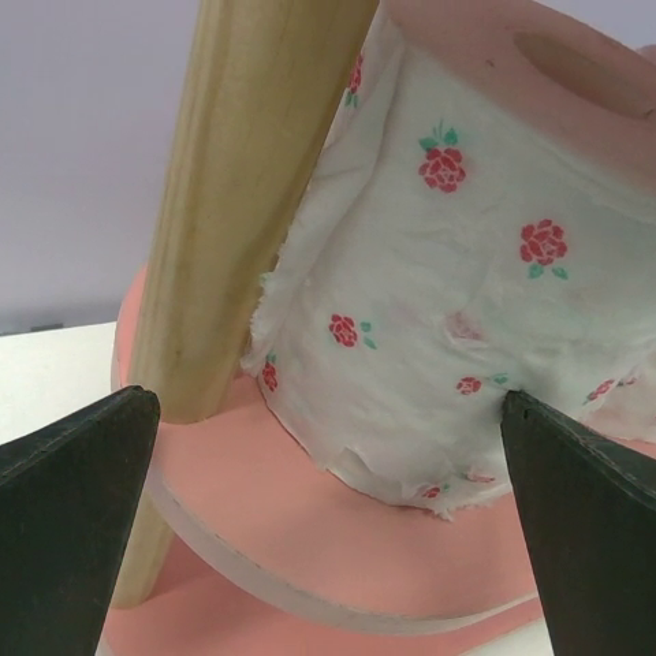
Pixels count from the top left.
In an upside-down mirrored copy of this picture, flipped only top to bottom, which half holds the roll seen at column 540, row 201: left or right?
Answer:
right
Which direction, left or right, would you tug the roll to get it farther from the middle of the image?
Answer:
right
